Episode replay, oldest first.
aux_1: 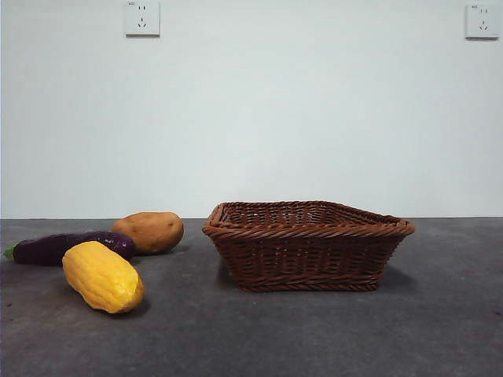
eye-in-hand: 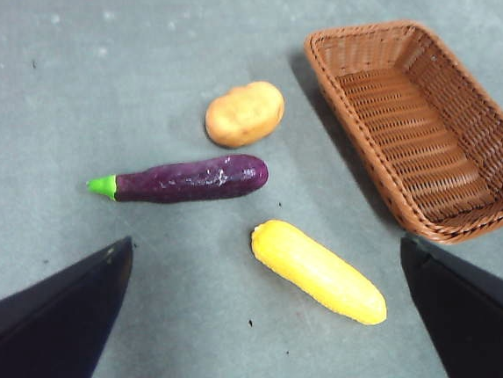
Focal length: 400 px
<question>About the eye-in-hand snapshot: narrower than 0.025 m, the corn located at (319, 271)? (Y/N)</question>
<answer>N</answer>
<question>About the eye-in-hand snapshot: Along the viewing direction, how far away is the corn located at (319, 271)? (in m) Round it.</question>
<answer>0.34</answer>
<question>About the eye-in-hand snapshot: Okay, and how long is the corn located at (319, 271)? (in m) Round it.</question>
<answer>0.14</answer>
